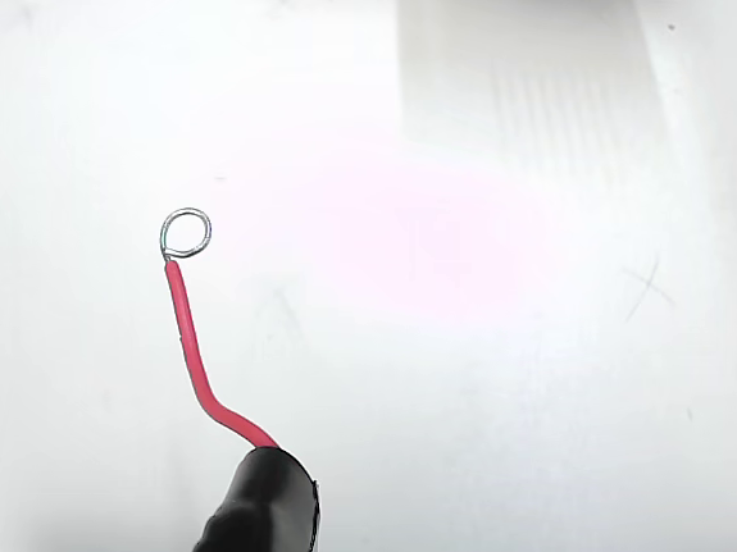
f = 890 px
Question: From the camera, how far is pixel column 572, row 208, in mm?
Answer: 267 millimetres

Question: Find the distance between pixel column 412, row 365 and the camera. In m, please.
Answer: 0.246 metres

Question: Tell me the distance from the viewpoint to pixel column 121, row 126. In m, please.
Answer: 0.283 metres

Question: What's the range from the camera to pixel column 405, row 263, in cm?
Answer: 26.0 centimetres

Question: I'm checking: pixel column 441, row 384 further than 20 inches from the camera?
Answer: No

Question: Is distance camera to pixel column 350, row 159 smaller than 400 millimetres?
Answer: Yes

